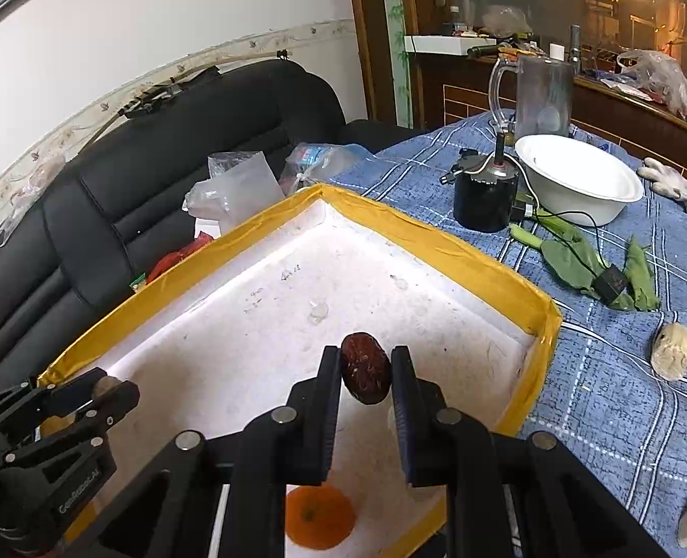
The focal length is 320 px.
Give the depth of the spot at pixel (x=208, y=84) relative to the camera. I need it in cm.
80
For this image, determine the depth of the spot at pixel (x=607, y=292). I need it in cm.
17
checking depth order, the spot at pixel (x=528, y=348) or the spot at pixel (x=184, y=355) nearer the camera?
spot at pixel (x=528, y=348)
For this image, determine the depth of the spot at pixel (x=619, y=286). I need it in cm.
17
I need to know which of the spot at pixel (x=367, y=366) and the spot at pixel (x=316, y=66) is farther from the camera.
spot at pixel (x=316, y=66)
